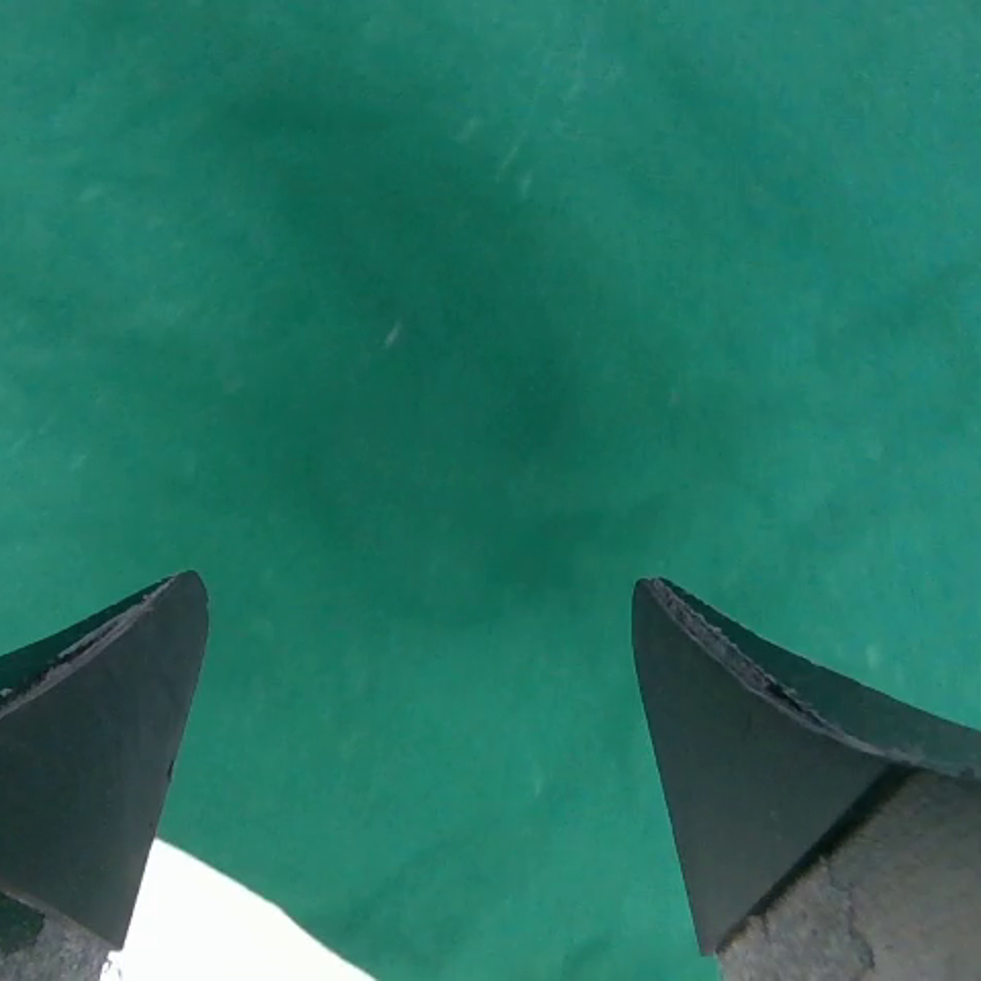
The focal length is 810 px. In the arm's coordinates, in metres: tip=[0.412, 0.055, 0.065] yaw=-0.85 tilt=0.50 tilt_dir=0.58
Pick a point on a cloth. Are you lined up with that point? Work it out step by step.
Cloth: at (452, 368)
Where the gripper would land: (414, 491)
Offset right in the picture ≈ 0.009 m
Offset up in the picture ≈ 0.030 m
Picture right, in the arm's axes = (cos(yaw), sin(yaw)) = (cos(-0.85), sin(-0.85)) = (0.660, -0.751)
Picture up, in the arm's axes = (-sin(yaw), cos(yaw)) = (0.751, 0.660)
Move = offset right × picture right + offset up × picture up = 0.009 × (0.660, -0.751) + 0.030 × (0.751, 0.660) = (0.028, 0.013) m
New position = tip + move = (0.412, 0.055) + (0.028, 0.013) = (0.440, 0.068) m
Distance to move = √(0.028² + 0.013²) = 0.031 m
Lined up (within 0.02 m)? 0.031 ≥ 0.02, so no
